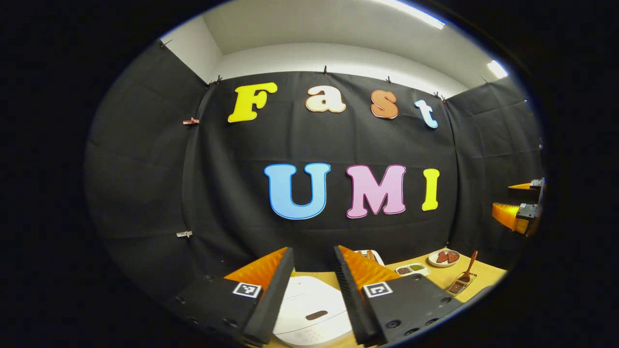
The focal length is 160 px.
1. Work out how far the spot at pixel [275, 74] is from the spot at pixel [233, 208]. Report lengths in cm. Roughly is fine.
roughly 100cm
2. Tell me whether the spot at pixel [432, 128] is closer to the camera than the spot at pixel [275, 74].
yes
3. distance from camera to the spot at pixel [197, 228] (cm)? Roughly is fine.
roughly 69cm
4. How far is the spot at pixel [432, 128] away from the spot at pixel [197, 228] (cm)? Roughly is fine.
roughly 158cm
